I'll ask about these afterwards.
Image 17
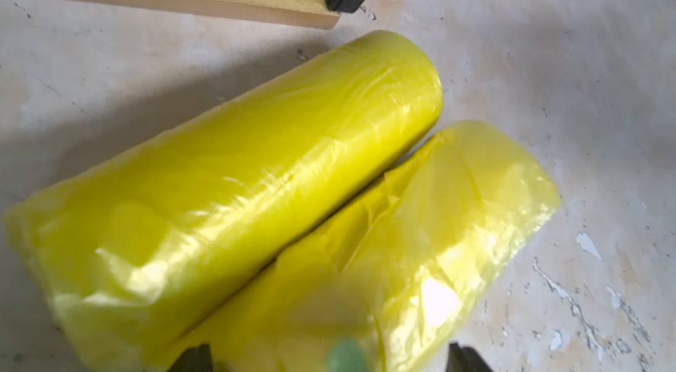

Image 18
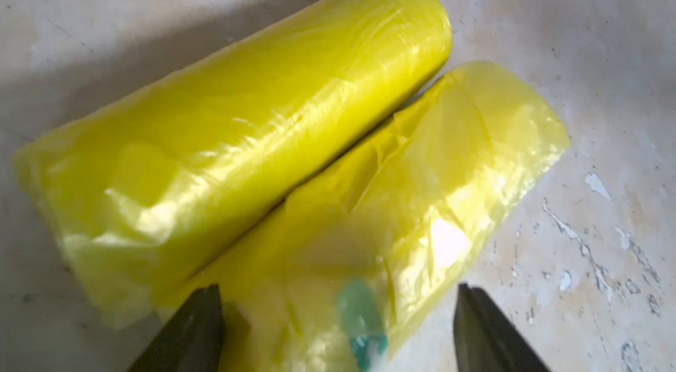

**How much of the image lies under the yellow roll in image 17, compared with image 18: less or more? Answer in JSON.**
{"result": "less"}

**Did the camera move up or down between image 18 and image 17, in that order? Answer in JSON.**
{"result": "up"}

